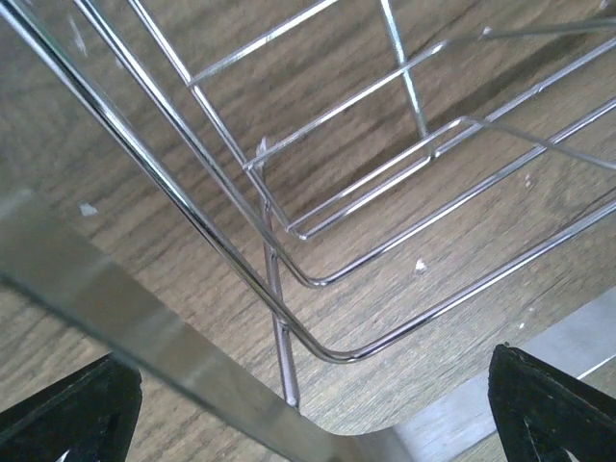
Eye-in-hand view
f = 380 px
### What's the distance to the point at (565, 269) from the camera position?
17.5 cm

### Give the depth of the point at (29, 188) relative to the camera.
15.3 cm

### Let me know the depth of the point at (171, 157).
15.6 cm

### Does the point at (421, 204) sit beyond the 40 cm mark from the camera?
no

